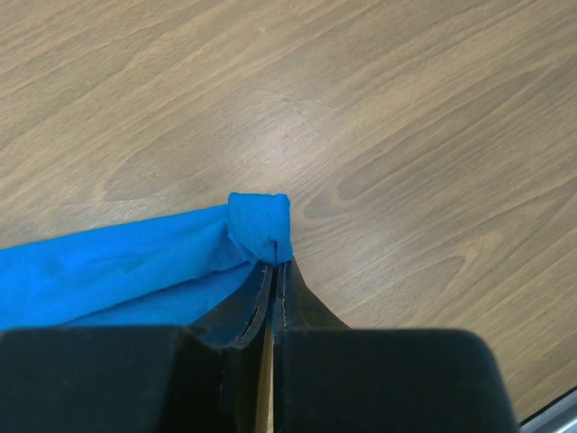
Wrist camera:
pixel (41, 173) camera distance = 20.0 centimetres
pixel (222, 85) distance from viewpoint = 20.8 centimetres
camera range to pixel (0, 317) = 19.6 centimetres
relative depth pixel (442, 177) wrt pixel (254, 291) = 12.0 centimetres
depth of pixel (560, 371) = 23.4 centimetres
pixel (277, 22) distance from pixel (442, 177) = 13.8 centimetres
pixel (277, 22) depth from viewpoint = 21.0 centimetres
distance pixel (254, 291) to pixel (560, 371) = 24.4 centimetres
